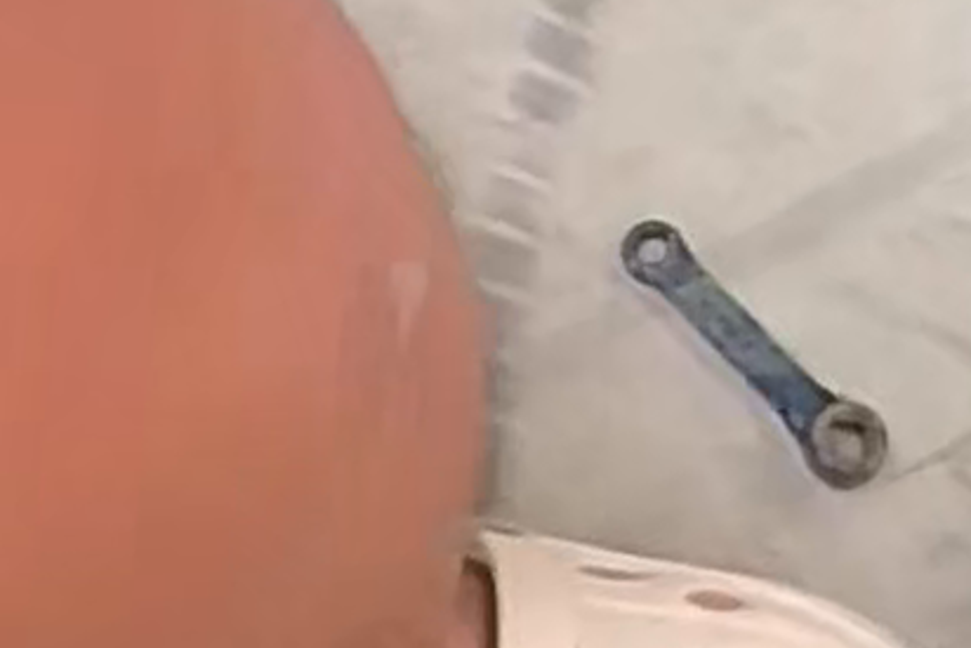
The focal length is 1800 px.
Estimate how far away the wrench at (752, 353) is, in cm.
66.0
